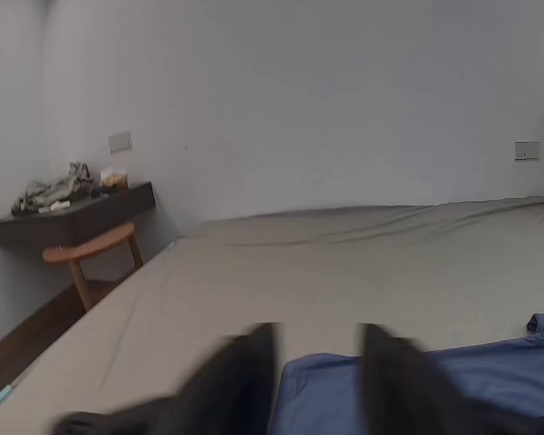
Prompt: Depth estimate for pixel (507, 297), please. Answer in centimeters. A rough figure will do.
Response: 49

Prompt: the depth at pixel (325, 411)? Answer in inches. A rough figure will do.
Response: 14

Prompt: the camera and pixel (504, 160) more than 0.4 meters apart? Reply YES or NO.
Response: YES.

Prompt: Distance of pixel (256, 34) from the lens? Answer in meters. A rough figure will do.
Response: 1.16

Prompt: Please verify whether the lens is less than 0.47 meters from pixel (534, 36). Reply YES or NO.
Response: NO.

